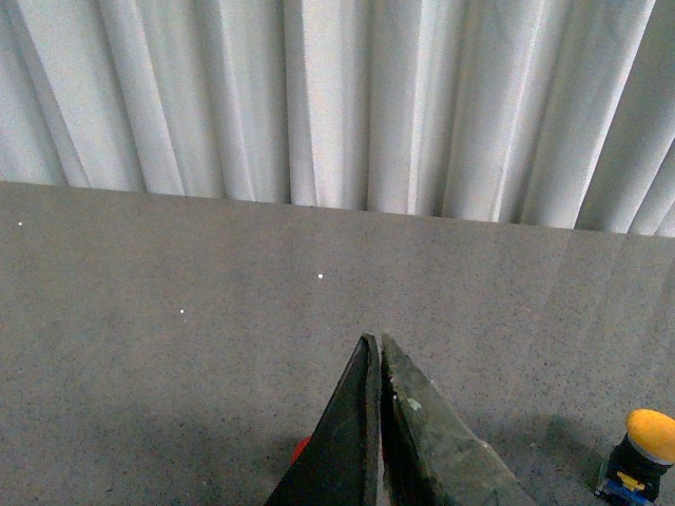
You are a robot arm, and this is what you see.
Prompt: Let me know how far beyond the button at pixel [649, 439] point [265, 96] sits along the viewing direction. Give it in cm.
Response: About 37.9 centimetres further away.

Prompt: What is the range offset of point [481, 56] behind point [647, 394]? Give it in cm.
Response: 17.2 centimetres, approximately.

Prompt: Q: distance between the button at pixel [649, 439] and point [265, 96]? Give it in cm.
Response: It comes to 61.6 centimetres.

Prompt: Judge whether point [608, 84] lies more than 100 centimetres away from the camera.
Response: No

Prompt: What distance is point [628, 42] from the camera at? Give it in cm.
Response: About 50.3 centimetres from the camera.

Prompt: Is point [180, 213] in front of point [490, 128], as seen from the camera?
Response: No

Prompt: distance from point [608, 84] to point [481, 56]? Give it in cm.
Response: Close to 16.3 centimetres.

